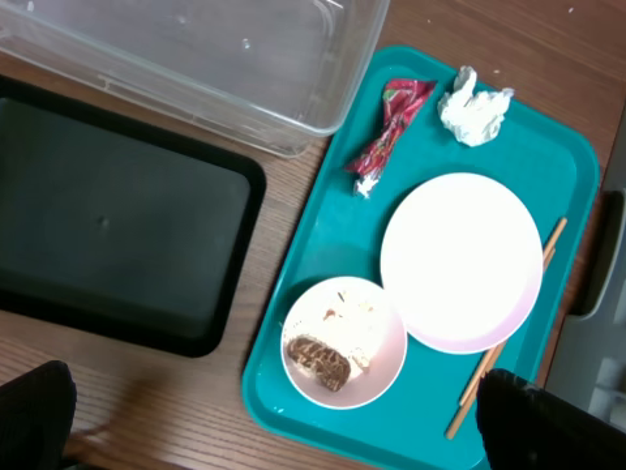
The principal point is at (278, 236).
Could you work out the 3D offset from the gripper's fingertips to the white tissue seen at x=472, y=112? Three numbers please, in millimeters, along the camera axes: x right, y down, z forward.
(199, -159, 333)
